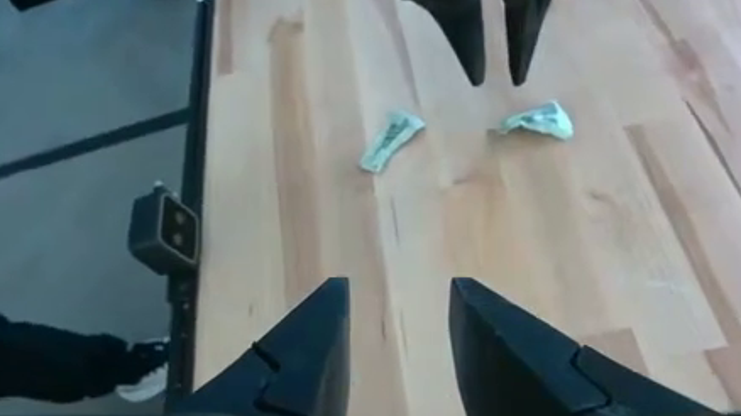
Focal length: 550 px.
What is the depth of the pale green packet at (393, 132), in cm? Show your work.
Actual size ≈ 5.7 cm
Edge pixels: (361, 167), (412, 114)
Size in pixels = √((412 - 361)² + (167 - 114)²) = 74 px
Depth = focal length · actual size / size in pixels = 550 · 5.7 / 74 = 42.4 cm
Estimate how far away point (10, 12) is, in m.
2.524
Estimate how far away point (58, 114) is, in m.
2.005
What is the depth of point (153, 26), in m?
2.122
